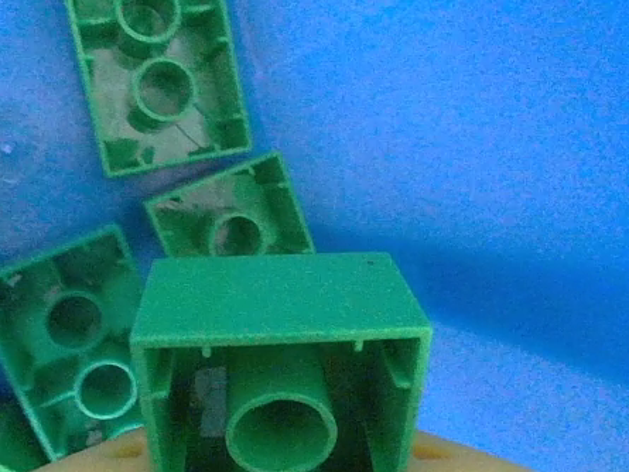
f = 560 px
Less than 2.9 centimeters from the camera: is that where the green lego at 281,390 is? No.
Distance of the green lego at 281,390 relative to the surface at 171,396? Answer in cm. 1.6 centimeters.
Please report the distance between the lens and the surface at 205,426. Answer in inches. 3.2 inches.
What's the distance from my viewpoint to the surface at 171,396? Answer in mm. 71 millimeters.
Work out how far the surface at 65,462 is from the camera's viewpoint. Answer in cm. 7.3 centimeters.
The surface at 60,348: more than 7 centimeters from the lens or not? Yes.
